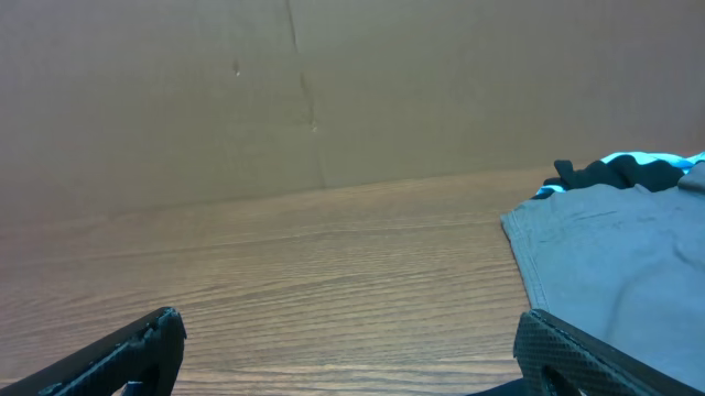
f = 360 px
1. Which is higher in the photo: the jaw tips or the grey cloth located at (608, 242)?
the grey cloth located at (608, 242)
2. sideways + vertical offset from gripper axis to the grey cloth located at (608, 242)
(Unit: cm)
26.5 centimetres to the right / 12.3 centimetres down
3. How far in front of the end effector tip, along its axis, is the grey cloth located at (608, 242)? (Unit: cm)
24.2 centimetres
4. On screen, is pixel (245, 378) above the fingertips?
no
